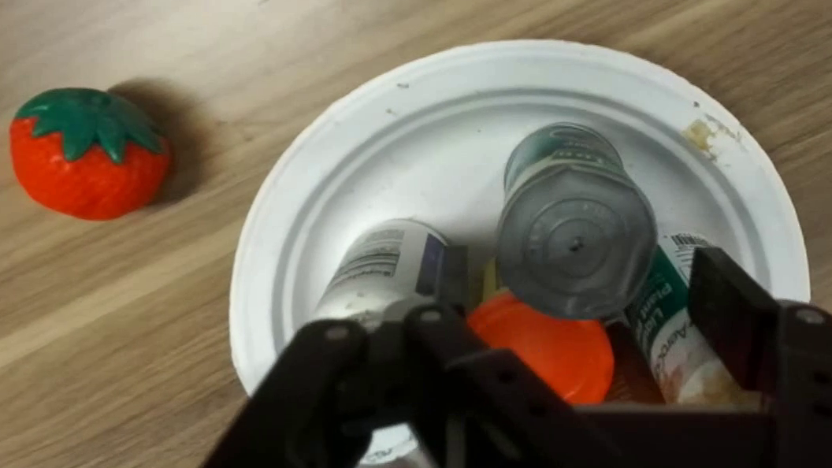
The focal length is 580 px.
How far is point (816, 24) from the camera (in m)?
0.203
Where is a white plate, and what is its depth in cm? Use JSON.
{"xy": [398, 156], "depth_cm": 21.4}
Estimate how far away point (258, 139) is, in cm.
21.8
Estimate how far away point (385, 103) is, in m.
0.191
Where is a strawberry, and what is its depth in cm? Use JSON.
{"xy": [90, 148], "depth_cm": 18.1}
